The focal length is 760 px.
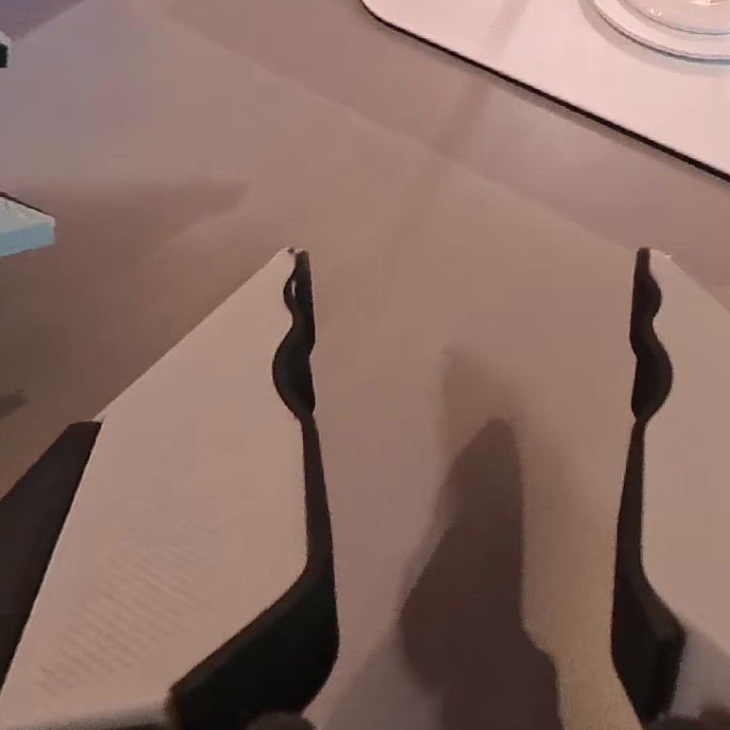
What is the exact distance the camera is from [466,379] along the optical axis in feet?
0.654

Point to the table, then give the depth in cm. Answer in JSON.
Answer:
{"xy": [255, 27], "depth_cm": 27.8}

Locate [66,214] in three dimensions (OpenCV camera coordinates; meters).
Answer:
(-0.082, -0.045, 0.233)

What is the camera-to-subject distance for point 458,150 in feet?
0.799

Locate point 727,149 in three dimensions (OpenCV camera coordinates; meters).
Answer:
(0.123, -0.074, 0.236)

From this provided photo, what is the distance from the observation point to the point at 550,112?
0.830ft

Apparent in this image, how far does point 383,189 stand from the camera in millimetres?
235

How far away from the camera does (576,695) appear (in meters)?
0.159

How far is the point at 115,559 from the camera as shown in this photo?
0.080 meters

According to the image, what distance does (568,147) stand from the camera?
24.3cm

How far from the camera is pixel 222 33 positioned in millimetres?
276
